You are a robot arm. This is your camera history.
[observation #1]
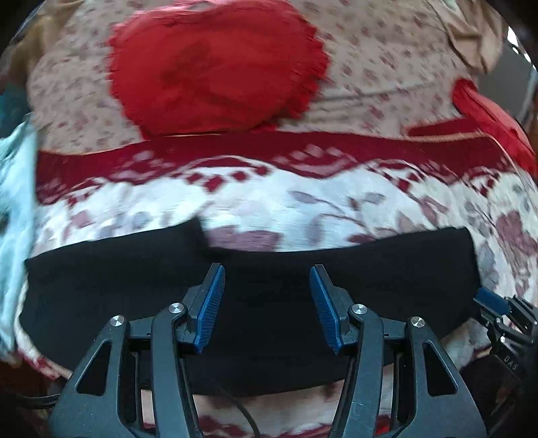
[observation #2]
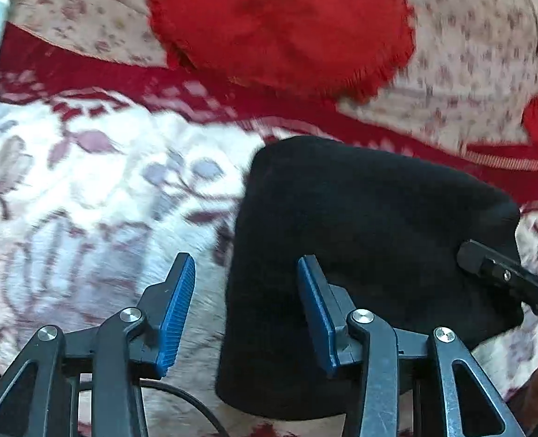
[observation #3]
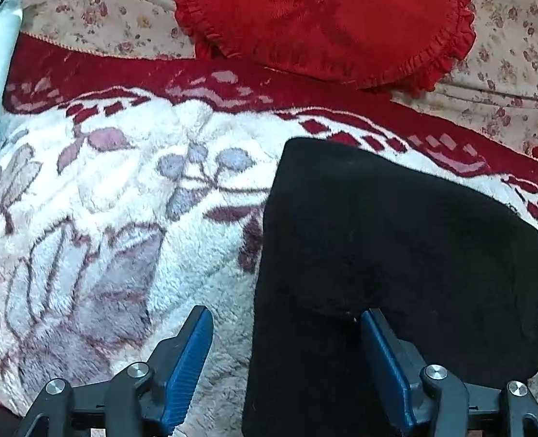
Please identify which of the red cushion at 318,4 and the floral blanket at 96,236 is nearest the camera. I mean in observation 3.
The floral blanket.
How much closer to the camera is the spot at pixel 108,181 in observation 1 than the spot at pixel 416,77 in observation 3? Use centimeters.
12.1 centimeters.
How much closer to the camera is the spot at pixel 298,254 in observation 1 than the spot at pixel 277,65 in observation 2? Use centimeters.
19.0 centimeters.
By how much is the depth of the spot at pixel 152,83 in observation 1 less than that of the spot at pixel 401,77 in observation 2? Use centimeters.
20.3 centimeters.
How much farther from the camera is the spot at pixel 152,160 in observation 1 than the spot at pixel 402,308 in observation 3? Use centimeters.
15.2 centimeters.
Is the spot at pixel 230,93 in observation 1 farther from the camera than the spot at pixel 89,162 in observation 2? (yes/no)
Yes.
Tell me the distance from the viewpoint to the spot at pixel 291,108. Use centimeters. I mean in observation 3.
27.8 centimeters.
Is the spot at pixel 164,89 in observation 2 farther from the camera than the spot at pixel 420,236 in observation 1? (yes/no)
Yes.
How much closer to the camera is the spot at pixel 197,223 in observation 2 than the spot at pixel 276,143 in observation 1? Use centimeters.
8.4 centimeters.
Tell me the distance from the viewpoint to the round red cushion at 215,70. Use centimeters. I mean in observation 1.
26.2 centimeters.
